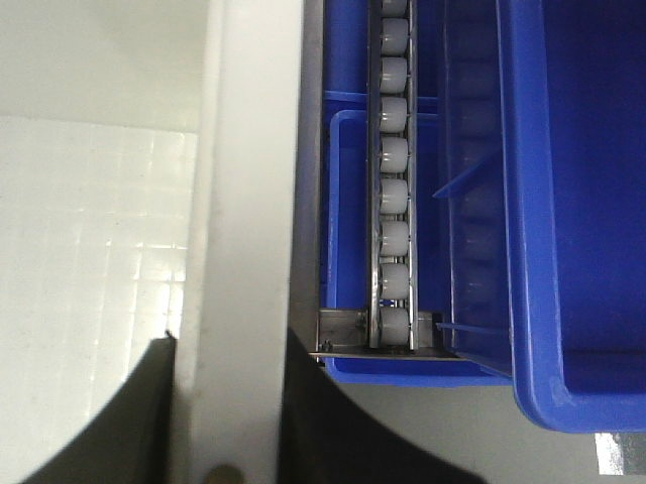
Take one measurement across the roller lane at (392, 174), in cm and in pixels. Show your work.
Real span: about 3.9 cm
Endpoints: (367, 174), (415, 174)
Span in the image = 415 - 367 = 48 px
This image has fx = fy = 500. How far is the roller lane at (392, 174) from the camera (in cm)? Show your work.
Depth = focal length * real span / span in the image = 500 * 3.9 / 48 = 40.6 cm
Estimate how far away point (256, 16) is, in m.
0.093
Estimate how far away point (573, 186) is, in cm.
41.5
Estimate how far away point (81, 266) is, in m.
0.289
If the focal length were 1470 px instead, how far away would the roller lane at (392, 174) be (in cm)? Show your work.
Depth = focal length * real span / span in the image = 1470 * 3.9 / 48 = 119.4 cm
